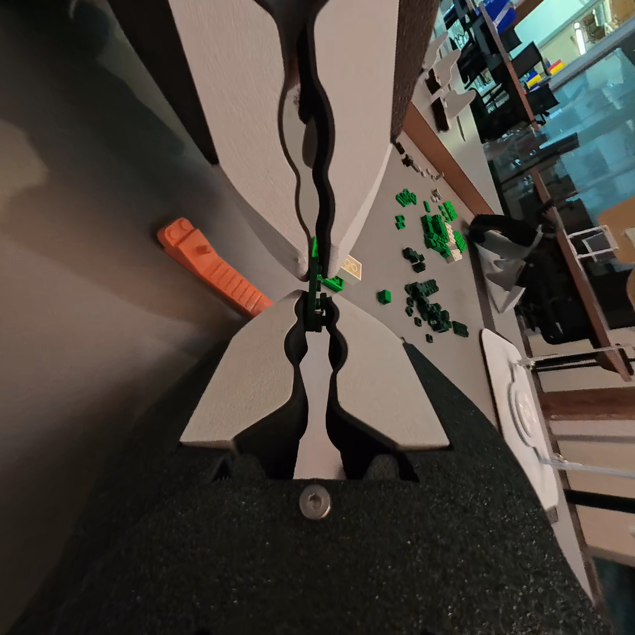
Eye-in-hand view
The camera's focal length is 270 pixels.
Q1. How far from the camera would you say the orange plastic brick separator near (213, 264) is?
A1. About 13.7 cm.

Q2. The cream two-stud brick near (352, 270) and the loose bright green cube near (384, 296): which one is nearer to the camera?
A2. The cream two-stud brick.

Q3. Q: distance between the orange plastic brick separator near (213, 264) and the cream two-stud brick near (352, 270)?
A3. About 9.9 cm.

